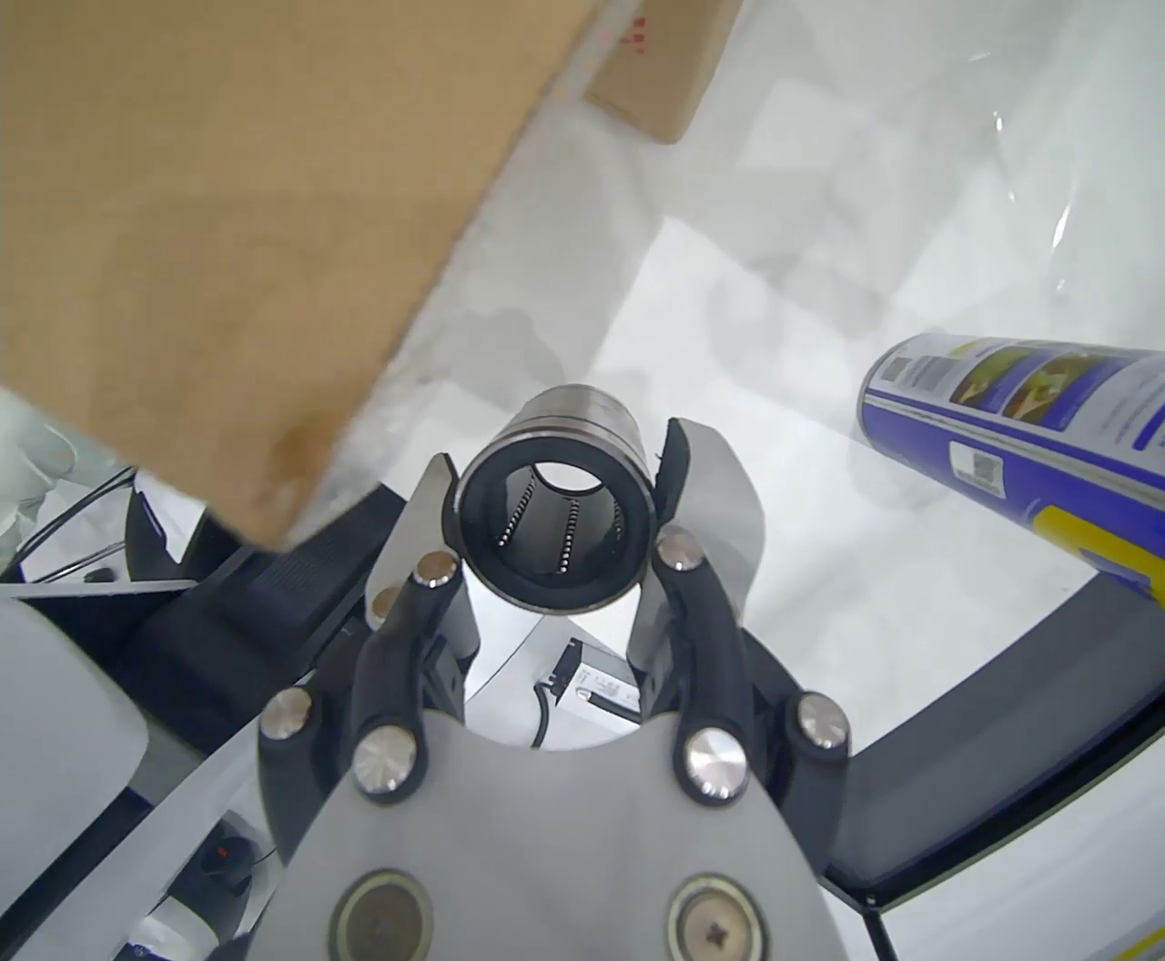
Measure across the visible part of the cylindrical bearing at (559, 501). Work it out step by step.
Real size ≈ 4.5 cm
Edges: (457, 523), (649, 482)
Size in pixels = √((649 - 457)² + (523 - 482)²) = 196 px
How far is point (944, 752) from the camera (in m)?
0.479
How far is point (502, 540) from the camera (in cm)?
11.4
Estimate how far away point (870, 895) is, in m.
0.563
